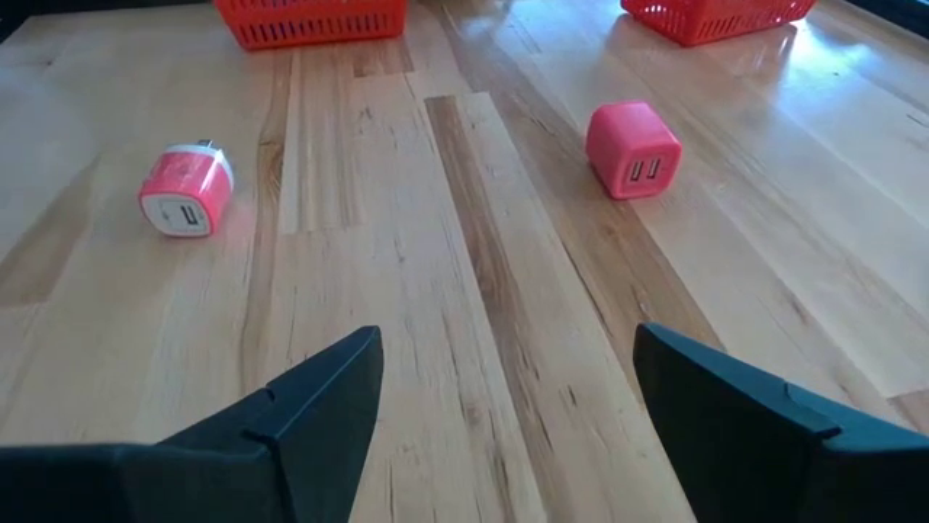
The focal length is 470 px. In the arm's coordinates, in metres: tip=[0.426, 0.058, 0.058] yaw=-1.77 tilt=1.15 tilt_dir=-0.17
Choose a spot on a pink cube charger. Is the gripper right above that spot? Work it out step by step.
Pink cube charger: at (633, 146)
Where the gripper would land: (517, 457)
Offset right in the image ≈ 0.062 m
Offset up in the image ≈ 0.130 m
Image right, in the arm's axes = (cos(yaw), sin(yaw)) = (cos(-1.77), sin(-1.77)) = (-0.198, -0.980)
Image up, in the arm's axes = (-sin(yaw), cos(yaw)) = (0.980, -0.198)
Move = offset right · image right + offset up · image up = 0.062 · (-0.198, -0.980) + 0.130 · (0.980, -0.198) = (0.115, -0.087) m
New position = tip + move = (0.426, 0.058) + (0.115, -0.087) = (0.541, -0.029) m
Length of the move = √(0.115² + (-0.087)²) = 0.144 m
Lined up (within 0.02 m)? 0.144 ≥ 0.02, so no
